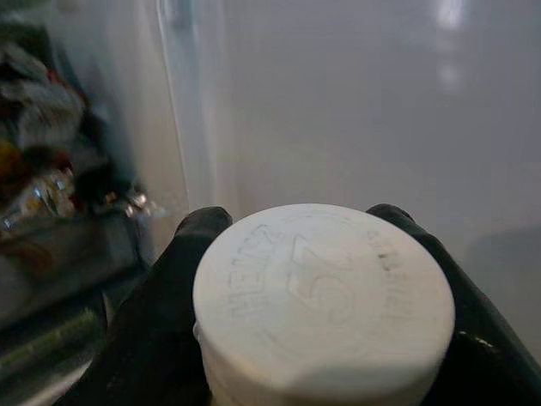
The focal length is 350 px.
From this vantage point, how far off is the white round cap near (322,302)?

55 millimeters.

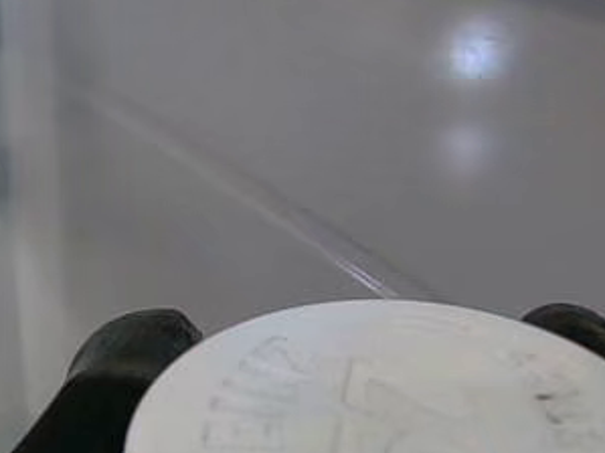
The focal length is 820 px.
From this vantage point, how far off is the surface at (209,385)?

61 millimeters.

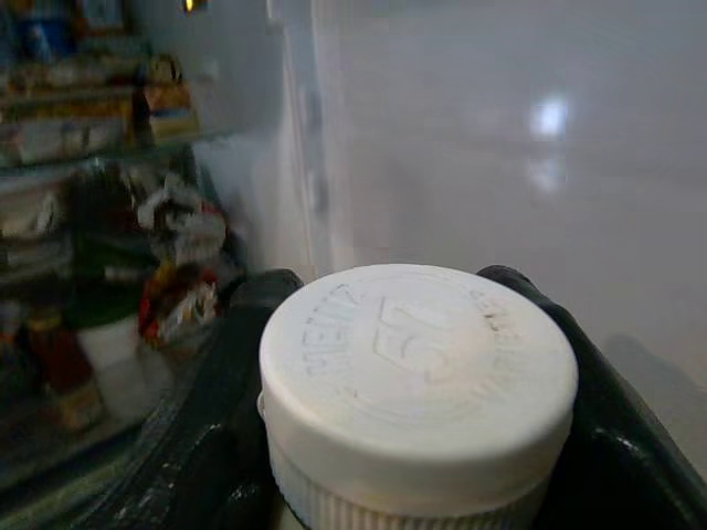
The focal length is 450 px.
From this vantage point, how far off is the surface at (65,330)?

534 millimeters.

